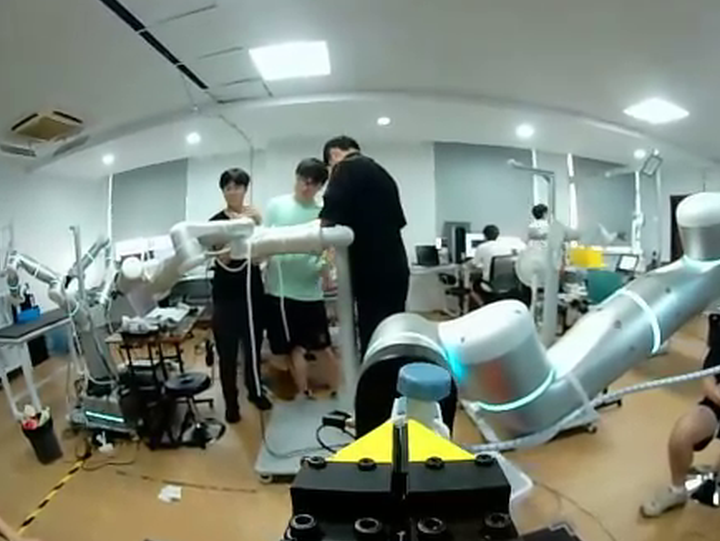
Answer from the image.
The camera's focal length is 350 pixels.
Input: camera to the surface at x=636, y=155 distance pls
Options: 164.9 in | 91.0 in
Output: 164.9 in
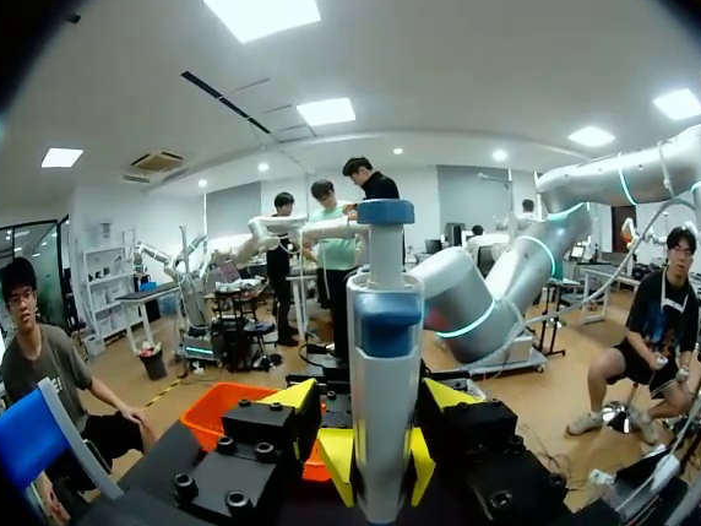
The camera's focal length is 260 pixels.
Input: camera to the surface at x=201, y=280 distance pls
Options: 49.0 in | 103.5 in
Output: 103.5 in
